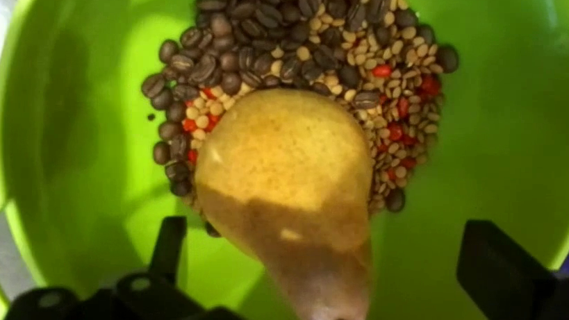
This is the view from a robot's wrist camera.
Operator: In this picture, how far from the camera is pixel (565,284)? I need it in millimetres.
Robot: Depth: 124 mm.
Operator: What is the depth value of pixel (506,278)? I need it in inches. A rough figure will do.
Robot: Approximately 6 in.
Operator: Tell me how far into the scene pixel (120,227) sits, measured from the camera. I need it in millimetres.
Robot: I'd say 201 mm.
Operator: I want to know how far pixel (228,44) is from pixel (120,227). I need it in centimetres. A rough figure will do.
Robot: ~9 cm
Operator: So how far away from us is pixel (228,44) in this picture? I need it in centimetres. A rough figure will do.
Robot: Roughly 21 cm.
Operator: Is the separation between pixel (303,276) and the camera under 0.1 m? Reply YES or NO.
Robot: NO
